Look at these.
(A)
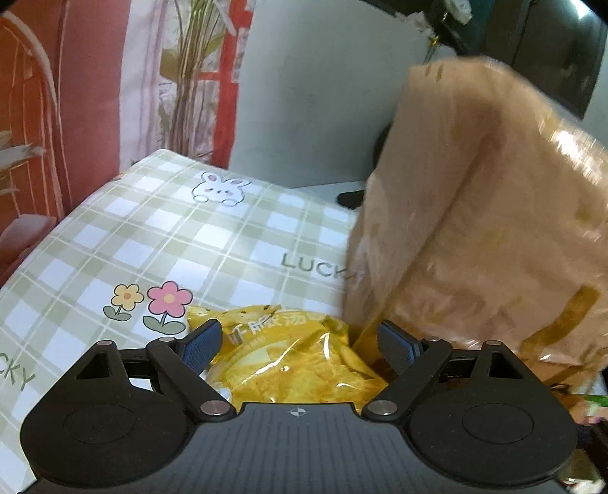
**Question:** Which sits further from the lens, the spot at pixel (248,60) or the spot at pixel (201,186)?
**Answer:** spot at pixel (248,60)

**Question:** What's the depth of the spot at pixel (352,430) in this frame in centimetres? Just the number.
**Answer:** 5.2

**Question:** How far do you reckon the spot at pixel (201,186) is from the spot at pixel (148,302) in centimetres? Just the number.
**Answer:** 19.4

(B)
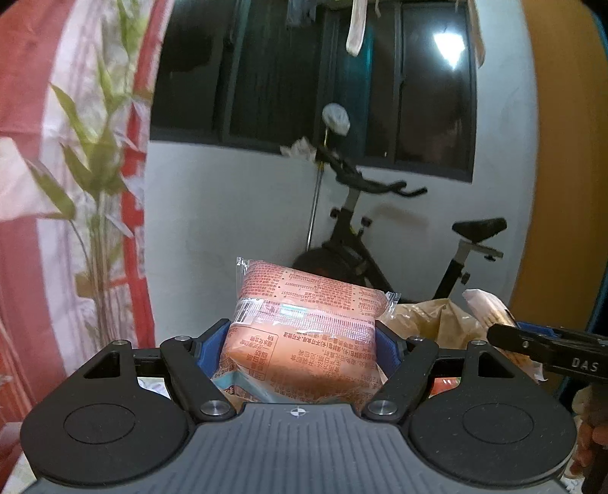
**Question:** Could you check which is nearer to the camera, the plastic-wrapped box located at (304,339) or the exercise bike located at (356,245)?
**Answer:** plastic-wrapped box

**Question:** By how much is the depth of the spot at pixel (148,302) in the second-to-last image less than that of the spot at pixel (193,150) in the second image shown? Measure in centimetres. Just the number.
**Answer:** 81.4

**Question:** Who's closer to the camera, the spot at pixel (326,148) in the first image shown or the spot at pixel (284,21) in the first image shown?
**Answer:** spot at pixel (284,21) in the first image shown

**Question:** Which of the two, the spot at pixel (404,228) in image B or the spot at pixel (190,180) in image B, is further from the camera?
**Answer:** spot at pixel (404,228) in image B

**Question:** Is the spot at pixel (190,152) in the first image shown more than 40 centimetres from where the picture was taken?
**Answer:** yes

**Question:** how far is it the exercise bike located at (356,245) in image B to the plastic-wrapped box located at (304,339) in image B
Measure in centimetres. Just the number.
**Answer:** 122.7

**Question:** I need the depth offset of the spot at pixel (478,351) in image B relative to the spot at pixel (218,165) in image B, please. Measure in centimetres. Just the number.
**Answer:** -107.2

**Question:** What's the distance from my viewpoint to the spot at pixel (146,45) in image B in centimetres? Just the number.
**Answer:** 47.9

